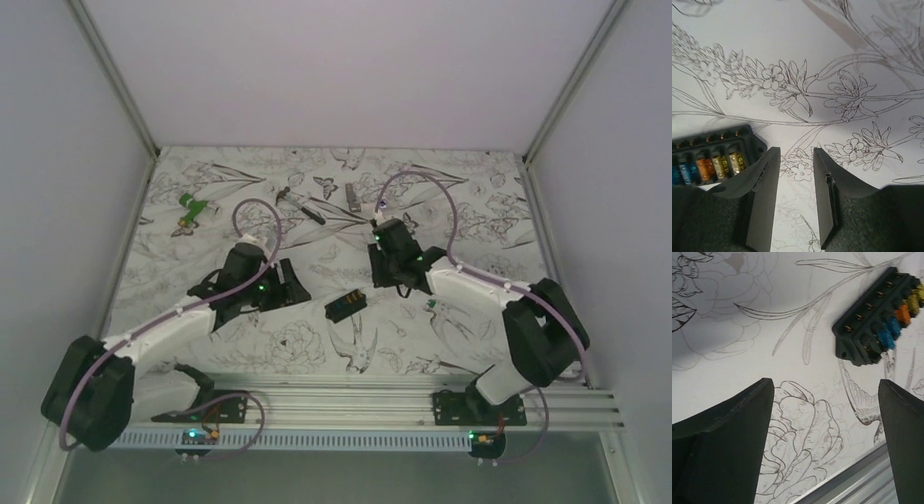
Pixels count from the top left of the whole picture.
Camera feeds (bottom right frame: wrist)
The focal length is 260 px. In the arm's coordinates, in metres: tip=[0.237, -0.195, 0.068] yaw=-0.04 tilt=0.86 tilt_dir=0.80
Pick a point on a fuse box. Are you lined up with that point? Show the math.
Fuse box: at (878, 320)
Going straight down, the gripper lands at: (770, 358)
Error right in the image ≈ 0.092 m
Error up in the image ≈ 0.025 m
Image right, in the arm's axes = (cos(yaw), sin(yaw)) = (cos(-0.04), sin(-0.04)) = (0.999, -0.040)
Image up, in the arm's axes = (-sin(yaw), cos(yaw)) = (0.040, 0.999)
Move = error right * image right + error up * image up = 0.092 * (0.999, -0.040) + 0.025 * (0.040, 0.999) = (0.093, 0.021) m
Target = tip + move = (0.237, -0.195) + (0.093, 0.021) = (0.330, -0.174) m
Distance to move = sqrt(0.093^2 + 0.021^2) = 0.095 m
Lined up (within 0.02 m)? 0.095 >= 0.02, so no
